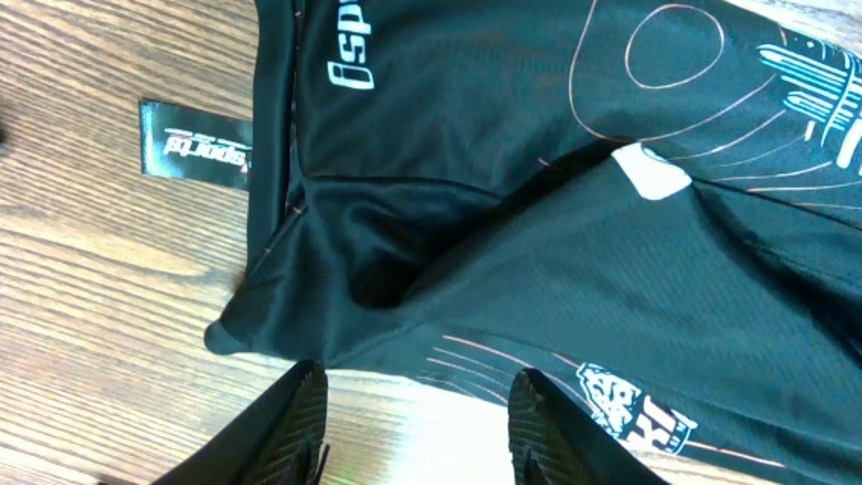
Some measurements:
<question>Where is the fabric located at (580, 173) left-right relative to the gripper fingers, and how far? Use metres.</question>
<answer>0.055 metres to the right</answer>
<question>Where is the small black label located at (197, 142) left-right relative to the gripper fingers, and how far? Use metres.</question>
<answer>0.086 metres to the left</answer>
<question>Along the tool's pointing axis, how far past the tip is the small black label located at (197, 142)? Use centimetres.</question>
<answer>11.2 centimetres</answer>
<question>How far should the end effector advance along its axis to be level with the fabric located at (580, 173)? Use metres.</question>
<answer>0.088 metres</answer>
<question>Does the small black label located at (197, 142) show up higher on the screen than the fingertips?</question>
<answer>yes</answer>
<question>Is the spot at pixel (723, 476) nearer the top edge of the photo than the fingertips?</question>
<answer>no</answer>
